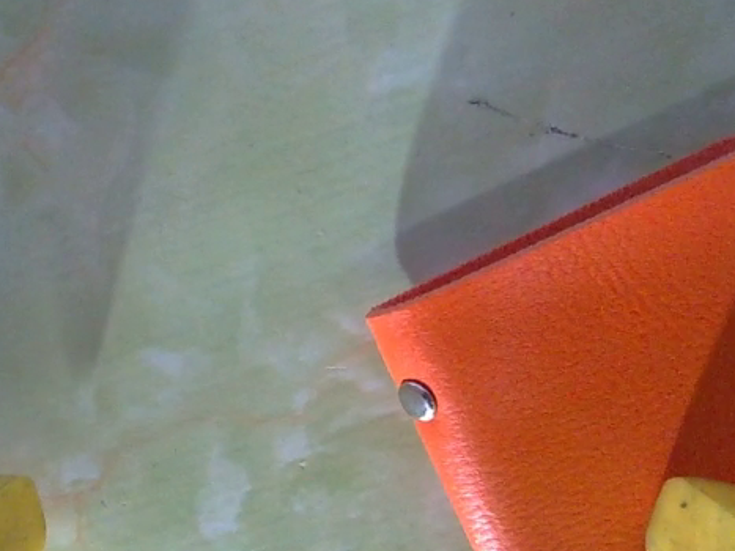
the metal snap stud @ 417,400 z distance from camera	0.09 meters
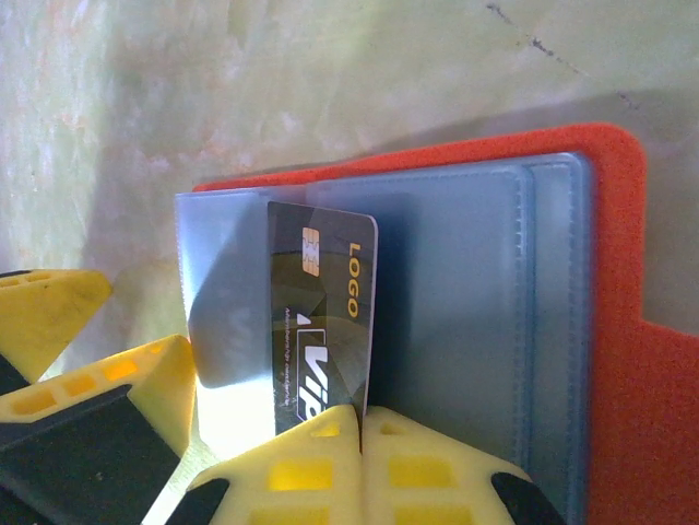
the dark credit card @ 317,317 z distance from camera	0.10 meters
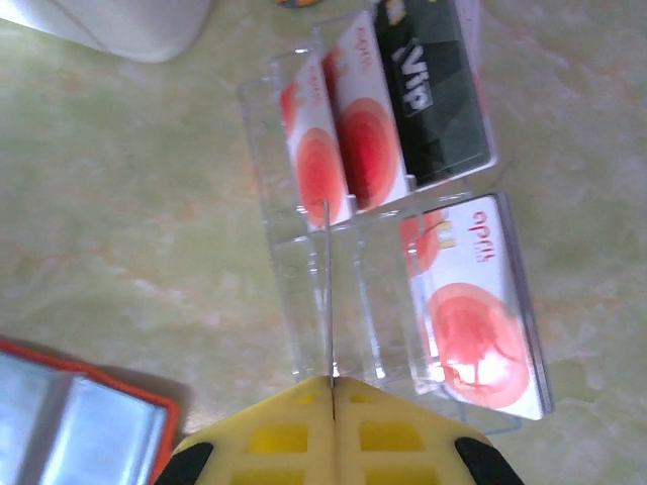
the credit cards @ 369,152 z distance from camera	0.19 meters
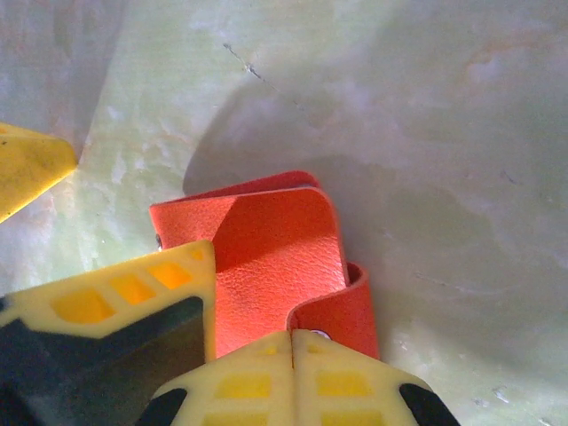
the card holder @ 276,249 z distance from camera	0.11 meters
